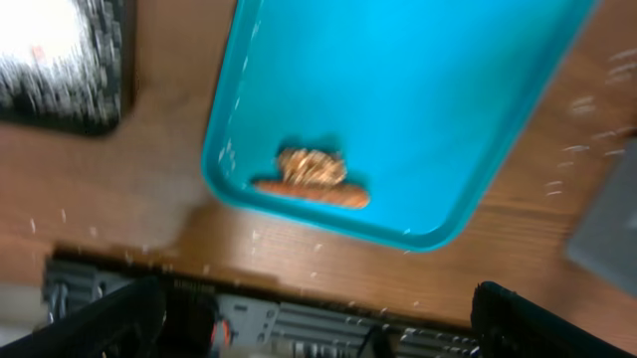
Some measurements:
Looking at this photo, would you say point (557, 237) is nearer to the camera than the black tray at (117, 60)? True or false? False.
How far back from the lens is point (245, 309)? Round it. 37 cm.
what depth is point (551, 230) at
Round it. 42 cm.
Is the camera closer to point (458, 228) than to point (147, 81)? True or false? False.
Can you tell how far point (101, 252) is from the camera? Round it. 35 cm.
